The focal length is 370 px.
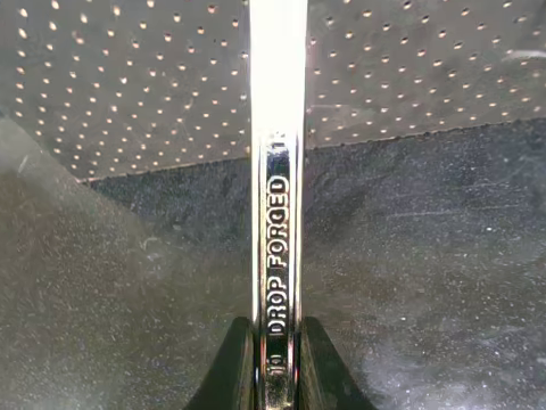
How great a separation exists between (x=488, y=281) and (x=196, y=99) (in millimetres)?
276

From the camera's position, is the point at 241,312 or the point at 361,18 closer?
the point at 361,18

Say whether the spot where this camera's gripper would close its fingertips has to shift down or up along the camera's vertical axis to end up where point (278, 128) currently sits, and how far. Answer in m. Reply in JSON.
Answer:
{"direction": "up", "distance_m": 0.051}

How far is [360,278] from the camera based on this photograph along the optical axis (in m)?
0.303

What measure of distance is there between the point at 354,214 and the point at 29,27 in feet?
0.959

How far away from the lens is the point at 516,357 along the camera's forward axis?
0.255 meters

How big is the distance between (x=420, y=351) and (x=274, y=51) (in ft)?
0.864

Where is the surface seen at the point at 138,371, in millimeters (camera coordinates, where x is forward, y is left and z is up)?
(308, 114, -141)

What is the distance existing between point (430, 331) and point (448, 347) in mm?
15

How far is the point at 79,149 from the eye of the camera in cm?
37.2

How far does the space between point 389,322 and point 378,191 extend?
114mm

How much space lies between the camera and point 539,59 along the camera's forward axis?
280 millimetres

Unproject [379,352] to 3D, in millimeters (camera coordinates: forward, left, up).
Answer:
(275, -79, -110)

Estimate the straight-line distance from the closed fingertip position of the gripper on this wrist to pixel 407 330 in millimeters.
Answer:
217

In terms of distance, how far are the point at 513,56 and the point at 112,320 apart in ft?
1.306

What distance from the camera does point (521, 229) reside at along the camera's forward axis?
11.50 inches

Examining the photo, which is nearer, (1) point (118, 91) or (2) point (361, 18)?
(2) point (361, 18)

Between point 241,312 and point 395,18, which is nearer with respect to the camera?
point 395,18

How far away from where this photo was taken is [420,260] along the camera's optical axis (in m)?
0.299

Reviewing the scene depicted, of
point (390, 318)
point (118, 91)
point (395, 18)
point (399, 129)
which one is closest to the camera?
point (395, 18)

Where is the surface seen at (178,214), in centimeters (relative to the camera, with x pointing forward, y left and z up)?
(37.0, 9.6, -1.0)

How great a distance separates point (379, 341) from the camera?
0.279 meters

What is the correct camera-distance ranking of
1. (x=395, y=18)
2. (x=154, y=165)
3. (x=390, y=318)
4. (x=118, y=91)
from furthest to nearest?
(x=154, y=165), (x=118, y=91), (x=390, y=318), (x=395, y=18)

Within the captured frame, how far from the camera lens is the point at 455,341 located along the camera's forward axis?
10.54 inches

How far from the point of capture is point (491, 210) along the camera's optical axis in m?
0.304

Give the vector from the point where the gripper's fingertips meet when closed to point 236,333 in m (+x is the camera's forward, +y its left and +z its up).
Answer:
(-0.009, 0.008, 0.005)

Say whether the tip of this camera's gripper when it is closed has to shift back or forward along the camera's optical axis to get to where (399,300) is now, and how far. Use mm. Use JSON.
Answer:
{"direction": "forward", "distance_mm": 192}
